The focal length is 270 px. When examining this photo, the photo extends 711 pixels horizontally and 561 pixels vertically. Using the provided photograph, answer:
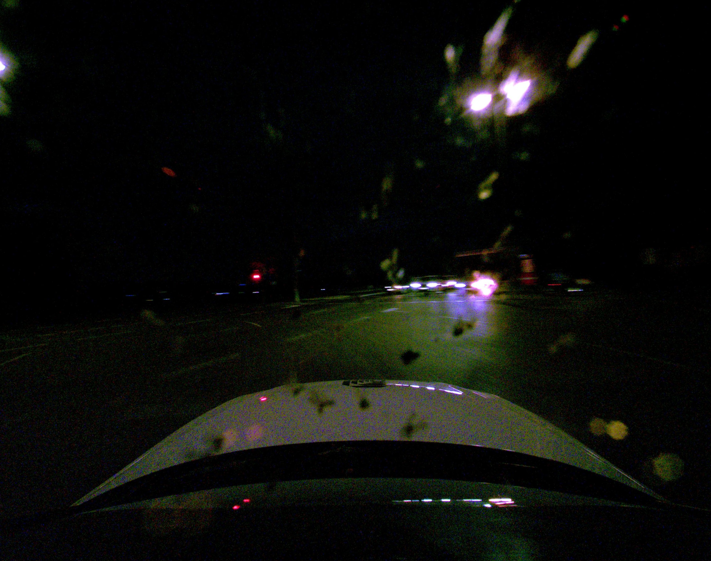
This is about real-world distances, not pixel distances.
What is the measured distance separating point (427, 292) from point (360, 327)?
17814mm

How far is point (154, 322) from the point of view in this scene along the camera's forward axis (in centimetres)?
1266

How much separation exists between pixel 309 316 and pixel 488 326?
743 centimetres

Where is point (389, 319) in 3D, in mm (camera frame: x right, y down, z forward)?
(1101, 1521, 10023)

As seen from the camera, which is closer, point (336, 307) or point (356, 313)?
point (356, 313)

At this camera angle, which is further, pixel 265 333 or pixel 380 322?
pixel 380 322

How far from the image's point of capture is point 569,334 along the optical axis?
6.31 m

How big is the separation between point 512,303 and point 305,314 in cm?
984

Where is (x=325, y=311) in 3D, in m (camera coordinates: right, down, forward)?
(-1.80, 1.68, 13.82)

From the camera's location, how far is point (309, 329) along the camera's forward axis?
8.78 m

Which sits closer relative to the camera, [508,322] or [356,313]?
[508,322]

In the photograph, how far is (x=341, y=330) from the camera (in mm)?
8272

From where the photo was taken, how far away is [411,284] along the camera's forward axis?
28.2 metres

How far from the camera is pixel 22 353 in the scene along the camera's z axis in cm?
727

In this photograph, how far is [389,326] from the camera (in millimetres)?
8575

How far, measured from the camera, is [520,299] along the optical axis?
14080mm

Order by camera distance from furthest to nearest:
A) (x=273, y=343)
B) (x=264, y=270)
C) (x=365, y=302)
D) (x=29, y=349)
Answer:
(x=264, y=270), (x=365, y=302), (x=29, y=349), (x=273, y=343)

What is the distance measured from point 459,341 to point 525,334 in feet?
6.02

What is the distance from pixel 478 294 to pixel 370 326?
46.6ft

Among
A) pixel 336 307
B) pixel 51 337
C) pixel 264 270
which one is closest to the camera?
pixel 51 337

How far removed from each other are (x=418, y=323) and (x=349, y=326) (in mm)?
2332

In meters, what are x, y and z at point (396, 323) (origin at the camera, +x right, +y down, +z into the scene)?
(1.23, 1.50, 9.04)

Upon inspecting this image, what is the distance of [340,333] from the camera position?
784 cm
